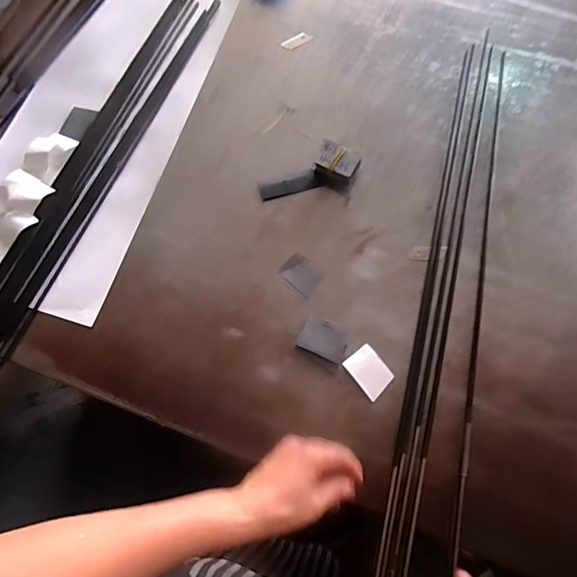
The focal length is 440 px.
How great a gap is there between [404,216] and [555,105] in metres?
0.29

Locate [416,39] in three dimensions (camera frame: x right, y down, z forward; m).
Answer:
(0.193, -0.377, 0.667)

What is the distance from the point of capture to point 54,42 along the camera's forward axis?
0.67m

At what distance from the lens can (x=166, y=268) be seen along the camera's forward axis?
0.57m

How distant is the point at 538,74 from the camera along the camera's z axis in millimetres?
644

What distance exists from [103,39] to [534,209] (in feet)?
2.20

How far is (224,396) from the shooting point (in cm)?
51.7

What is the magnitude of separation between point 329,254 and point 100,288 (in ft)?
0.97

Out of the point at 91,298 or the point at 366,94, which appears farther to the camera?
the point at 366,94

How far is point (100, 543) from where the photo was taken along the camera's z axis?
0.32 metres

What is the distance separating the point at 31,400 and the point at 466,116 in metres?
1.37

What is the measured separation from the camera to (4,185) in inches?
23.50

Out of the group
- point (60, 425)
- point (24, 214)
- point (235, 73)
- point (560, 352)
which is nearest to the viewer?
point (560, 352)

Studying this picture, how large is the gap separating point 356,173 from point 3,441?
1347 millimetres

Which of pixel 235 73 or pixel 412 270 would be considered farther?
pixel 235 73

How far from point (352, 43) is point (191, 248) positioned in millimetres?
397

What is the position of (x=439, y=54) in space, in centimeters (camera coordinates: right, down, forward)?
(22.4, -34.7, 65.6)

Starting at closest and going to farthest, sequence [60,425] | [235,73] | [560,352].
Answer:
[560,352], [235,73], [60,425]

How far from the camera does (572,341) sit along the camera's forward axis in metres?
0.51

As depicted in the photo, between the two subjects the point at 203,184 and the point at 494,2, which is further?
the point at 494,2

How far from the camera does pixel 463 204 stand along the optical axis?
1.910 feet

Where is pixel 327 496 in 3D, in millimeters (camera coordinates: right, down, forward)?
(36, 192, 408)

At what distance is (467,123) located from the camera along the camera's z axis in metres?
0.62
